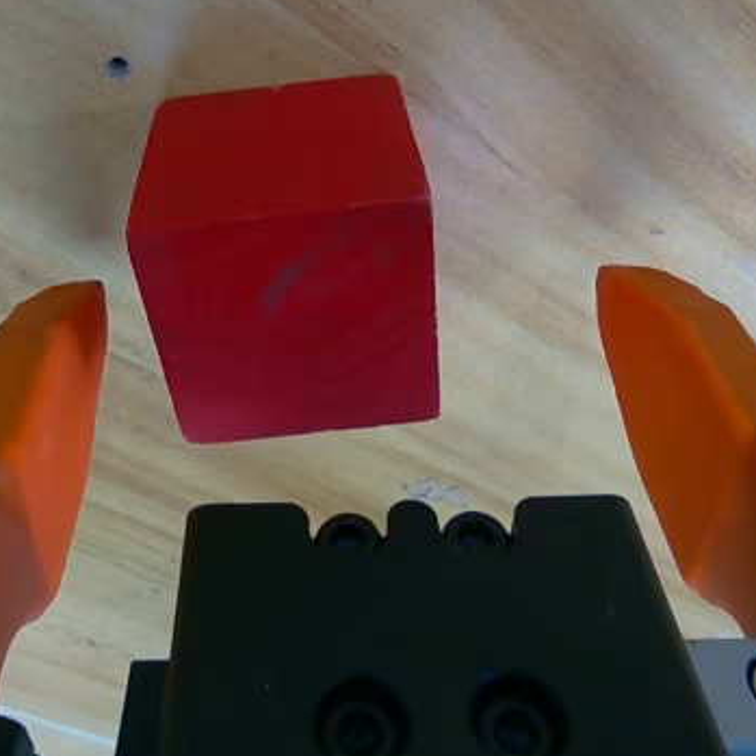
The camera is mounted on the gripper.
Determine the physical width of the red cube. Probably around 1.5 in.
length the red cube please It measures roughly 2.2 in.
